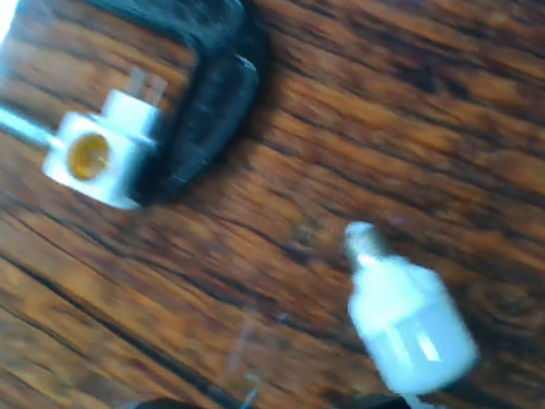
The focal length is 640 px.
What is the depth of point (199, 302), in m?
0.387
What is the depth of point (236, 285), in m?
0.384
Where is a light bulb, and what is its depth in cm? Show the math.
Position in the image: (408, 321)
Edges: (356, 222), (441, 386)
Span in the image = √((441 − 356)² + (386 − 222)²) = 185 px
True span ≈ 9.6 cm
Depth = focal length × true span / span in the image = 640 × 9.6 / 185 = 33.2 cm
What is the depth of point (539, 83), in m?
0.357
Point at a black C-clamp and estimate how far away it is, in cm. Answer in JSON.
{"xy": [215, 92], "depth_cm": 36.6}
